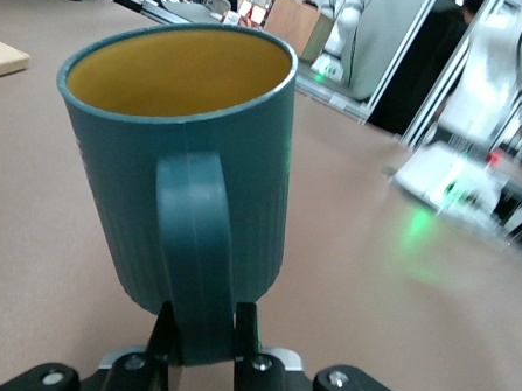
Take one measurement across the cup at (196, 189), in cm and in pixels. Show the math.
Actual span ≈ 6.6 cm
Edges: (101, 219), (288, 161)
Span in the image = √((288 − 101)² + (219 − 161)²) = 196 px
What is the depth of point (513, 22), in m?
0.817
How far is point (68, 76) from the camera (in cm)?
14.2
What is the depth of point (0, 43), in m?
0.563
